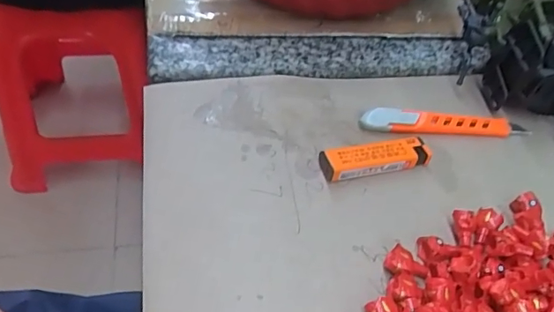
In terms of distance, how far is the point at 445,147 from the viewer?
1.258 ft

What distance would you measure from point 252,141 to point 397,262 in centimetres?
13.4

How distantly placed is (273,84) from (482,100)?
0.183 m

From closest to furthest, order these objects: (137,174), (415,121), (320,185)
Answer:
(320,185) → (415,121) → (137,174)

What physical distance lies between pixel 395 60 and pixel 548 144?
0.467ft

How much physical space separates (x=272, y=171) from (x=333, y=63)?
13.3 cm

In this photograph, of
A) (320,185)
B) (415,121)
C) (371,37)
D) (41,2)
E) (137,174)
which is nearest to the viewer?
(320,185)

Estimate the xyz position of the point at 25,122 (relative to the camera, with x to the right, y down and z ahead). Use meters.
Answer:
(-0.525, -0.069, 1.034)

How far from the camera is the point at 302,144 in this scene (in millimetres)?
369

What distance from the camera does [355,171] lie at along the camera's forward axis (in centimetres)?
34.6

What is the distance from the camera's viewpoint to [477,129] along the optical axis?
39.5 cm

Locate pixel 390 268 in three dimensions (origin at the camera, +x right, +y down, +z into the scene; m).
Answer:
(0.069, 0.068, 0.301)

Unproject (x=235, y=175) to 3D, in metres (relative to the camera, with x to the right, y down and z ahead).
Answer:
(-0.029, 0.014, 0.342)

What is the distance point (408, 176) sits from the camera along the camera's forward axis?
14.25 inches

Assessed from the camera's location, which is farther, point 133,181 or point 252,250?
point 133,181

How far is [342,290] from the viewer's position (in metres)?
0.296

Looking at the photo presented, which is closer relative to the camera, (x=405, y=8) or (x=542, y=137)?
(x=542, y=137)

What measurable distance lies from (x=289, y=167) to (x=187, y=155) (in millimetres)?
73

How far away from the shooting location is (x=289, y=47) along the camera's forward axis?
43.4cm

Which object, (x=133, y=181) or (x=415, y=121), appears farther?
(x=133, y=181)

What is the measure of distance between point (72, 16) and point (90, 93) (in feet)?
1.725

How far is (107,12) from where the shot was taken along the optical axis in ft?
2.760

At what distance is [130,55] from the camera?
36.40 inches
